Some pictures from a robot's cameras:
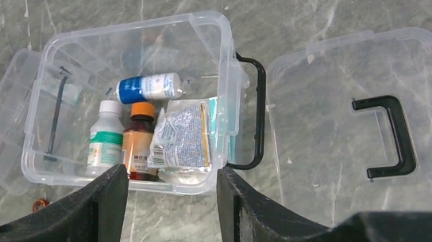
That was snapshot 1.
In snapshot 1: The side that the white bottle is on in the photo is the left.
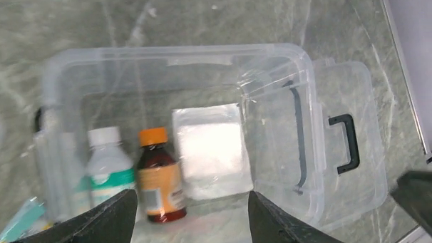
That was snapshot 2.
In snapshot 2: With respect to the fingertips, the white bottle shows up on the left side of the frame.
